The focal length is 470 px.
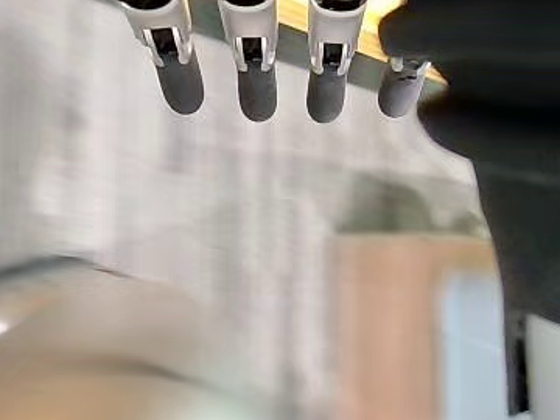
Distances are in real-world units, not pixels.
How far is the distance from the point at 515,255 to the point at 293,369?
0.63 m

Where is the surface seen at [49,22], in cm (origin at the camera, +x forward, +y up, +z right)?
(50.4, 19.8, -24.3)

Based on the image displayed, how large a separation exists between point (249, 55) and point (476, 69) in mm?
121

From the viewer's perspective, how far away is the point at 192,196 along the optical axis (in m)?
0.59

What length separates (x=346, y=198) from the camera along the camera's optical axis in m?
0.72

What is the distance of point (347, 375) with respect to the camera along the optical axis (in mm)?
701

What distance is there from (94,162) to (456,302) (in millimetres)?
443

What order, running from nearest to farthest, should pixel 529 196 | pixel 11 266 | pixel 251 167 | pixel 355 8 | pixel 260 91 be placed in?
1. pixel 529 196
2. pixel 355 8
3. pixel 260 91
4. pixel 11 266
5. pixel 251 167

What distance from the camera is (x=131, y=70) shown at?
54.8 cm

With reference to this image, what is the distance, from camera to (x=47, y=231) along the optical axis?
0.50 m

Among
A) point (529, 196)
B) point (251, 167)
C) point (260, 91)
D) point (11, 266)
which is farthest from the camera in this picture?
point (251, 167)

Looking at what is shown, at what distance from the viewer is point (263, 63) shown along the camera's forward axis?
171 millimetres

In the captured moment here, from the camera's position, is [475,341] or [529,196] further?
[475,341]

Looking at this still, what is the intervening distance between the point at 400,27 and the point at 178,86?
0.11m

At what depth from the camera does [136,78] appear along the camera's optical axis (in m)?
0.55

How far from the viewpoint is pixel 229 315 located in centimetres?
60.8

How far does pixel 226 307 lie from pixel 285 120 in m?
0.27

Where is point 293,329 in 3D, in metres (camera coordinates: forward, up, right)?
(0.659, -0.165, 0.019)

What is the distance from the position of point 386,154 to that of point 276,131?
0.22 meters

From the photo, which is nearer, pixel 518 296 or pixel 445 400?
pixel 518 296

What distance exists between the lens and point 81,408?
16.0cm

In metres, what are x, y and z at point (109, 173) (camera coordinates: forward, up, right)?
(0.533, 0.041, -0.188)

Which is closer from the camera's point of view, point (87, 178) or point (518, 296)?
point (518, 296)
